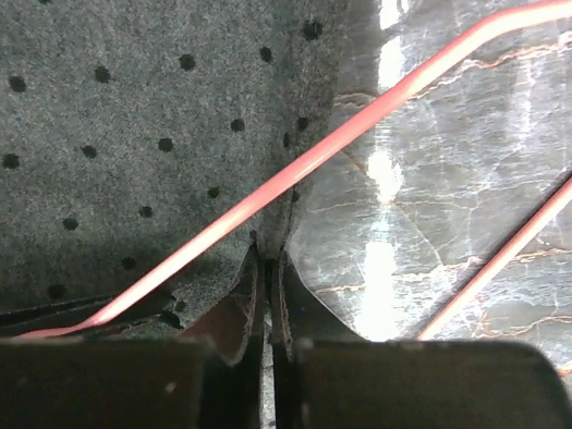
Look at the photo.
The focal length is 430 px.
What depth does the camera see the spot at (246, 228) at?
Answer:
13.5 centimeters
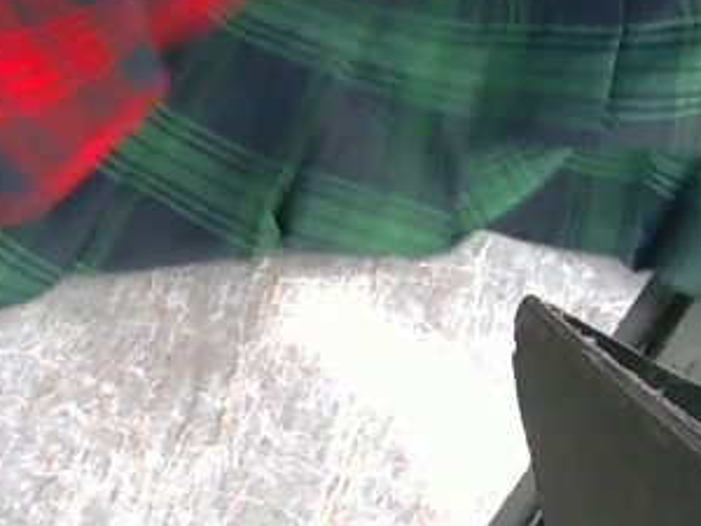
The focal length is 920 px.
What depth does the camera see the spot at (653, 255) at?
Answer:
44.9 centimeters
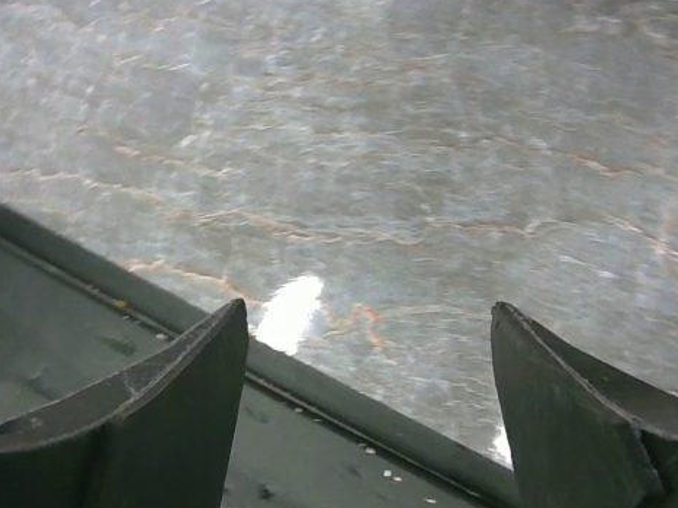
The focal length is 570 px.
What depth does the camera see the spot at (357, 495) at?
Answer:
29.6 centimeters
